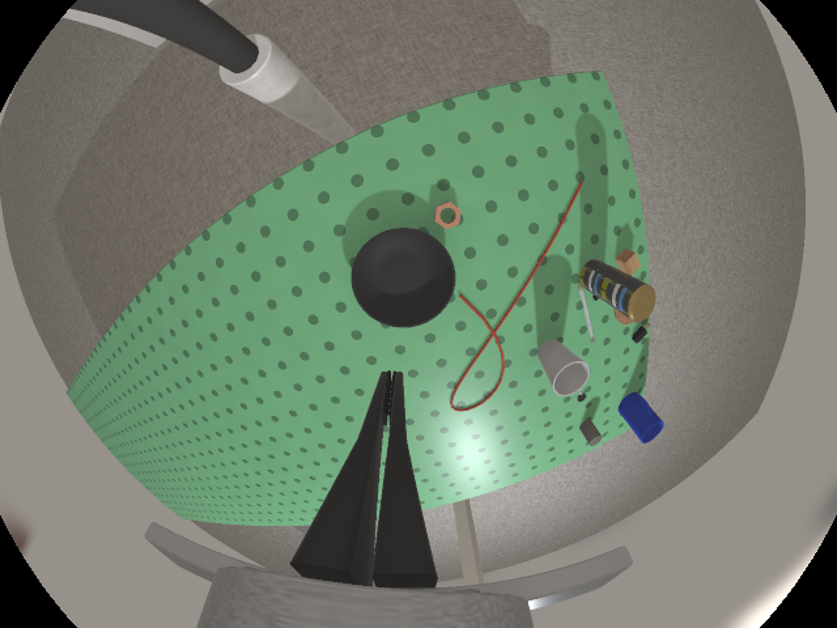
> how far left-right is the nut at (455, 215) relative to the hand
Report lengths in cm.
6.4 cm right
> In the wrist view, how should the gripper be shifted to sit in line with the cube at (628, 262), in cm?
35.7 cm right, 1.4 cm up
> Do you need to move left to be aligned with the cup at (557, 361)?
No
> How much more must the gripper move forward for its fingers to be level with the cube at (628, 262), in cm?
About 27.0 cm
